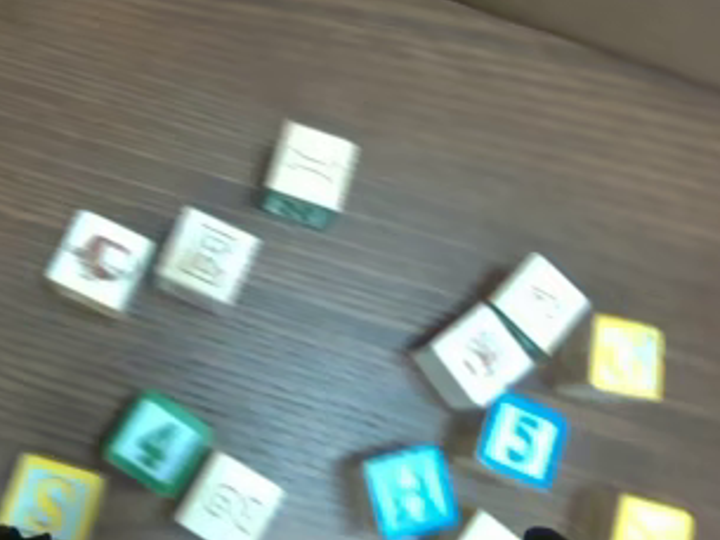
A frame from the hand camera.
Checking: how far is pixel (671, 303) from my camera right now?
around 38.0 centimetres

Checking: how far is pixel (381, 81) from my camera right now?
around 36.8 centimetres

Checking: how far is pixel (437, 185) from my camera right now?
around 36.3 centimetres

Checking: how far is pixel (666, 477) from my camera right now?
around 35.9 centimetres

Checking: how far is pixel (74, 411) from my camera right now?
around 29.7 centimetres

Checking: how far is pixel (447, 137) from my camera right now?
around 37.0 centimetres

